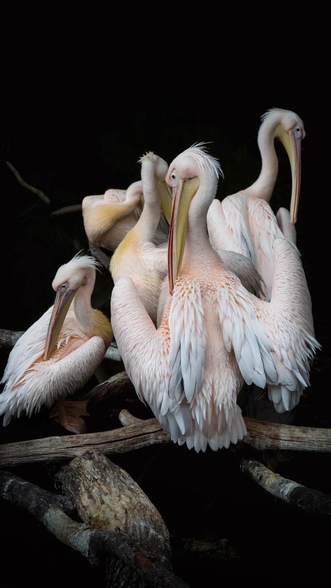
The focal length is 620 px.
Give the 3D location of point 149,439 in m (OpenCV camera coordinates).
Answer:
(-0.08, 0.73, 3.10)

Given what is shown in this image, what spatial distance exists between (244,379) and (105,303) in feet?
8.05

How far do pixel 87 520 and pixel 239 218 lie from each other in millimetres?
2244

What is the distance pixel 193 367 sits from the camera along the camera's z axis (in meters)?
2.66

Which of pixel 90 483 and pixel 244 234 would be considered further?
pixel 244 234

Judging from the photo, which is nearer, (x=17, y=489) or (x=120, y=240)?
(x=17, y=489)

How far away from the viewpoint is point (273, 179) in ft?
15.4

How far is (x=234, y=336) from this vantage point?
8.96 ft

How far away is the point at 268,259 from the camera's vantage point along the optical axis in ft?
13.5

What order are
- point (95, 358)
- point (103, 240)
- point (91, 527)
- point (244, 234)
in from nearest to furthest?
point (91, 527), point (95, 358), point (244, 234), point (103, 240)

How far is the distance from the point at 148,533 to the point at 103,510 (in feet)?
0.77

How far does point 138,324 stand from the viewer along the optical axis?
9.86 ft

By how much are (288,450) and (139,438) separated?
745mm

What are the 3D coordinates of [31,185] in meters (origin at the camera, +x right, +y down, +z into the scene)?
(-1.55, -1.26, 7.20)

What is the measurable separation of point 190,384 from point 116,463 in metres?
0.89

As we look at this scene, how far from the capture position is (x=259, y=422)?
3.05 meters

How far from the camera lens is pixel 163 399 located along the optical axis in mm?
2758

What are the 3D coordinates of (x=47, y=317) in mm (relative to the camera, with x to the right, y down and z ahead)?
(-708, 142, 3748)

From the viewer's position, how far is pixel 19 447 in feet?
10.0

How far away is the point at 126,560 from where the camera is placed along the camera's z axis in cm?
239

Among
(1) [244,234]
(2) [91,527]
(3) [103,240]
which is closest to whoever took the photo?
(2) [91,527]

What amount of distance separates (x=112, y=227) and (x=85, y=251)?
0.70 meters

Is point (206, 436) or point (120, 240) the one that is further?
point (120, 240)
